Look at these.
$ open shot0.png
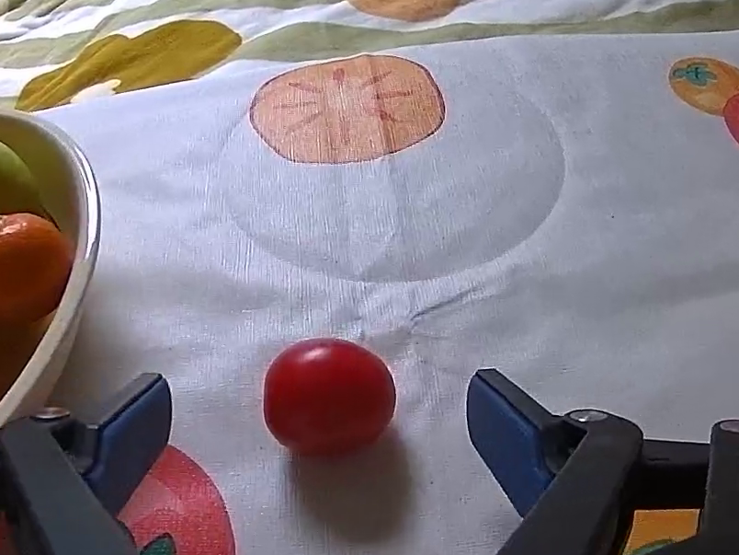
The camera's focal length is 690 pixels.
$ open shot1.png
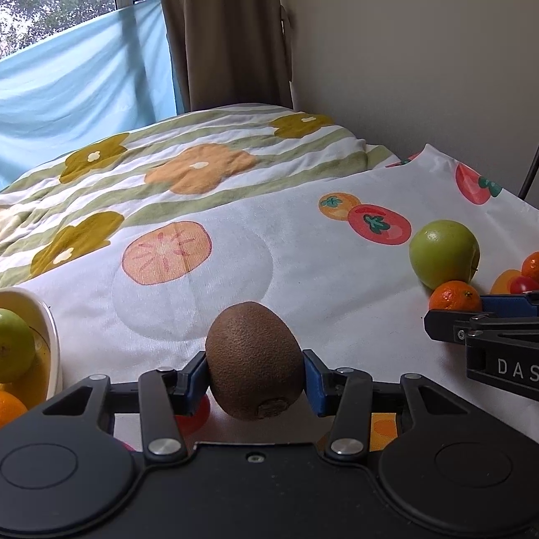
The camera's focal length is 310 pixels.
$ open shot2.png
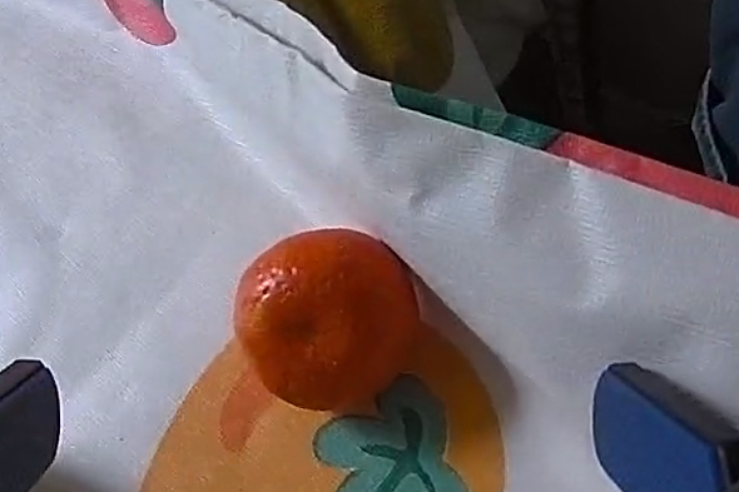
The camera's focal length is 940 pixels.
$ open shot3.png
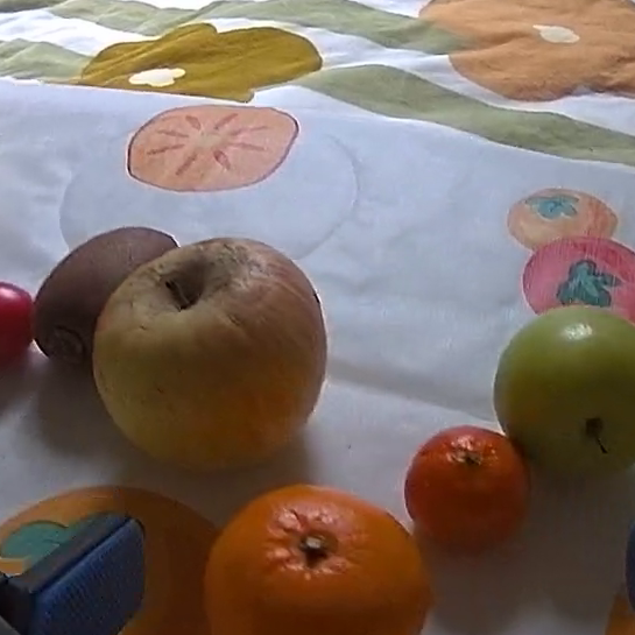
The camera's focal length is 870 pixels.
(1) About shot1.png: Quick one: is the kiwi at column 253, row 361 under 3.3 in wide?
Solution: Yes
